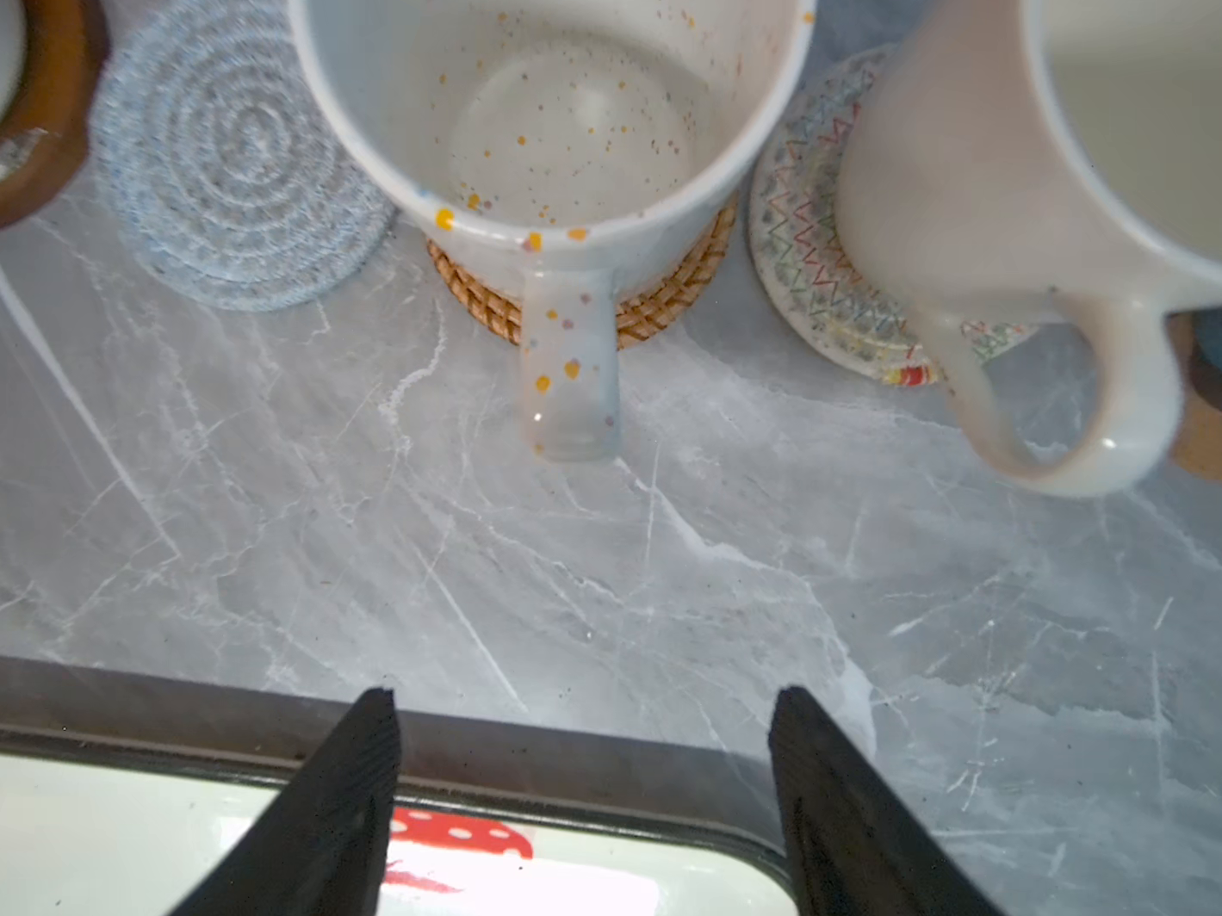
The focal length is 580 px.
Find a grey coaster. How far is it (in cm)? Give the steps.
Location: (254, 215)
Edges: (157, 10), (295, 303)
Size in pixels = sqrt((295 - 157)^2 + (303 - 10)^2) = 324 px
Physical size ≈ 10.4 cm
Depth = focal length * physical size / size in pixels = 580 * 10.4 / 324 = 18.6 cm
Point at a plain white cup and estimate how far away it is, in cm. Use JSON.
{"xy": [1081, 194], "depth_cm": 8.8}
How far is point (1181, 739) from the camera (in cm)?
19.1
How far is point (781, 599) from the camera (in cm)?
19.3
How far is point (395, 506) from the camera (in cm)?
19.5
